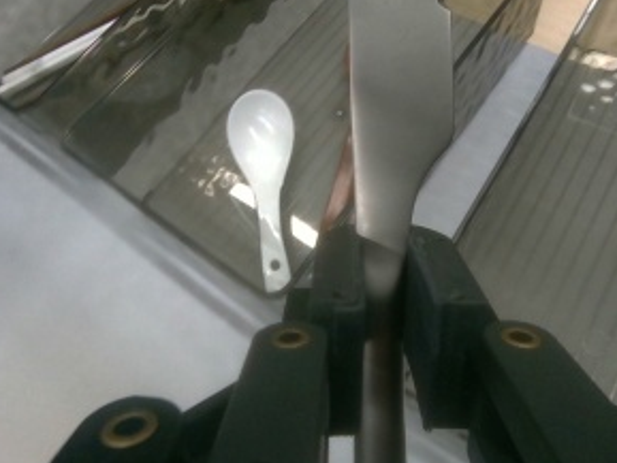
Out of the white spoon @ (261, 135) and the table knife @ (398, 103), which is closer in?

The table knife

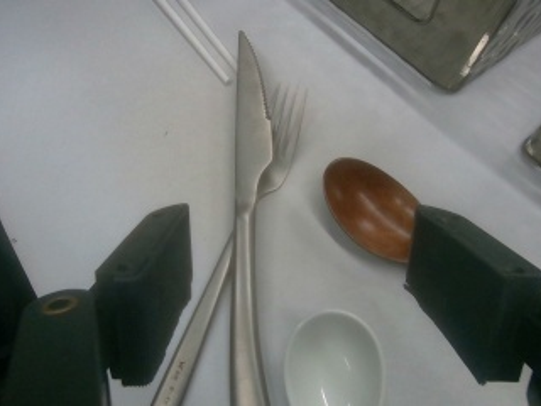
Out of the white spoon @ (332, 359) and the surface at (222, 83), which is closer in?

The white spoon @ (332, 359)

